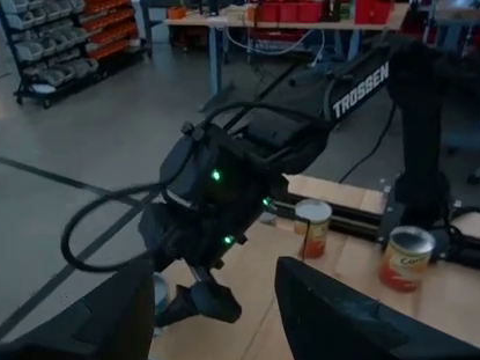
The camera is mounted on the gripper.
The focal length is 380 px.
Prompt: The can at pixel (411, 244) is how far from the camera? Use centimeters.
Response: The depth is 63 centimeters.

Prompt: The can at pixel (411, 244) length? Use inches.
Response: 5 inches.

